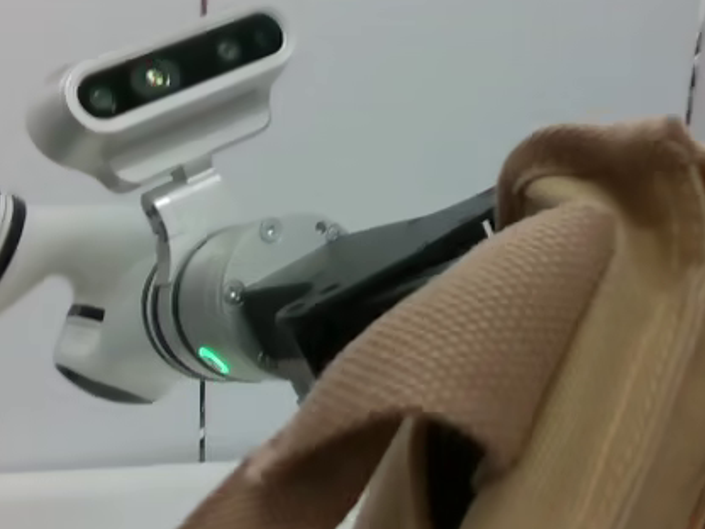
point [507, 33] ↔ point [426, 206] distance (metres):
0.149
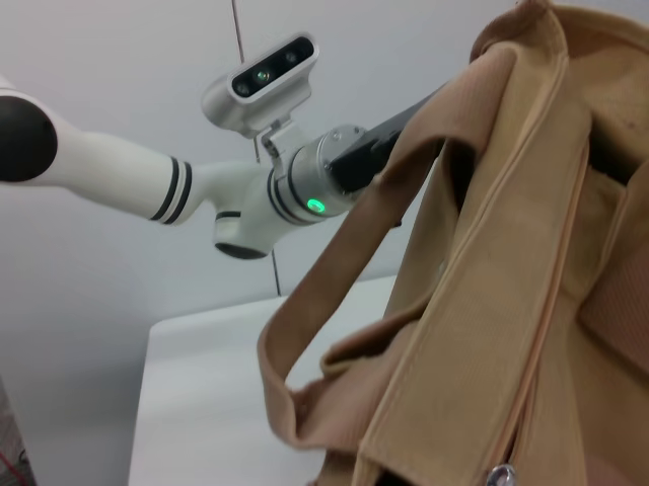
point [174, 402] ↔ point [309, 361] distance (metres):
0.163
